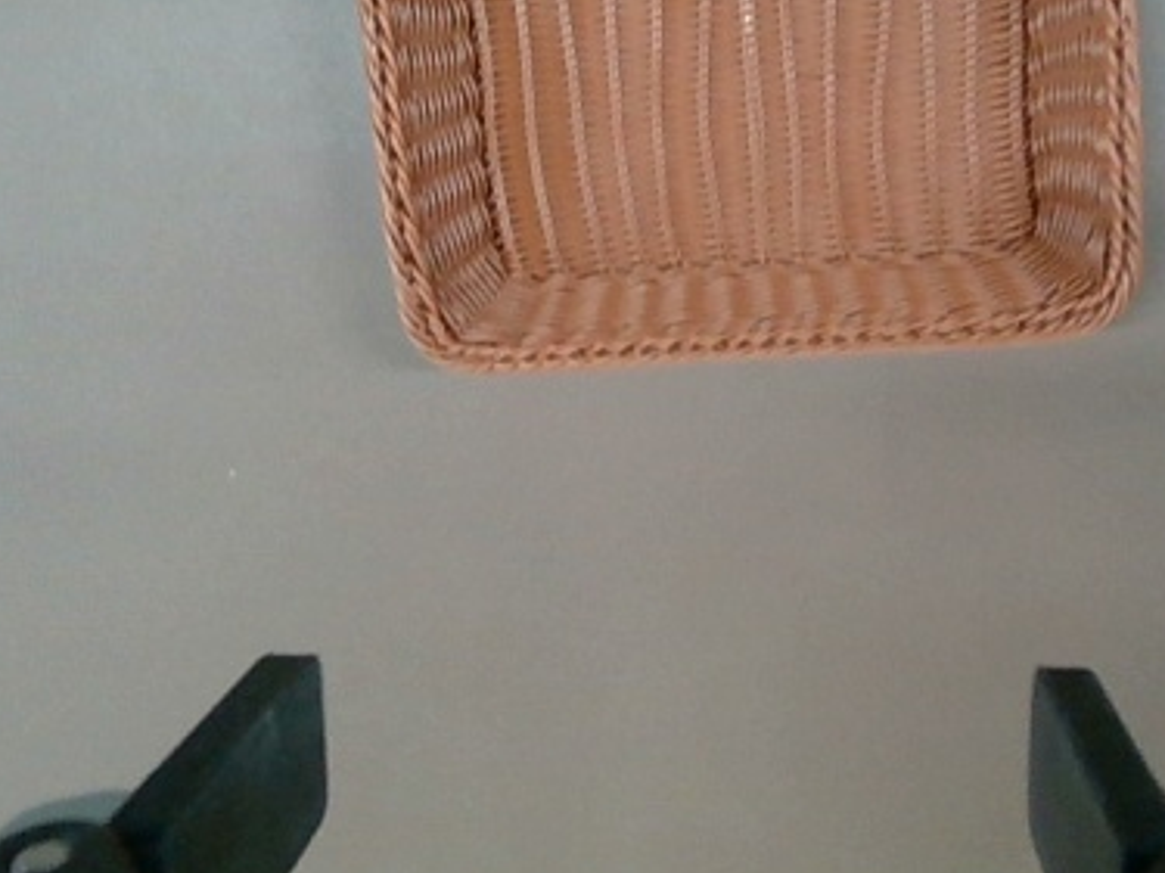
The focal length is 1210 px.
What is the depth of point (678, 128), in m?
0.603
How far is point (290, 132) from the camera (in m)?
0.610
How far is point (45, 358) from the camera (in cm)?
62.8
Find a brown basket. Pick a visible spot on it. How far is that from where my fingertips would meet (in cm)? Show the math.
Where the fingertips would meet: pixel (679, 732), depth ≈ 16.4 cm
Brown basket: pixel (740, 79), depth ≈ 59.9 cm
Ahead = object depth - fingertip depth = 59.9 - 16.4 = 43.5 cm
Right of the fingertips ≈ 0.3 cm
Down from the fingertips ≈ -16.1 cm
Distance = √(ahead² + right² + down²) = √(43.5² + 0.3² + (-16.1)²) = 46.4 cm
